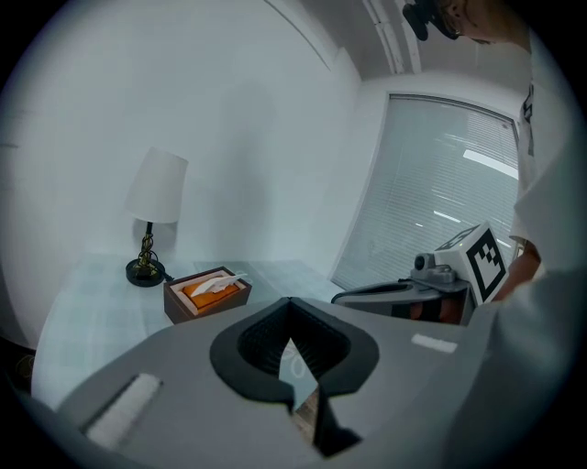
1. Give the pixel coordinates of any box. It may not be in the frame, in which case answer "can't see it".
(208, 292)
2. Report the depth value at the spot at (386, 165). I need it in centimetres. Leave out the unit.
79.9
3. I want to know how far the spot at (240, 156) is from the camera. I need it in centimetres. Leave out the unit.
51.6
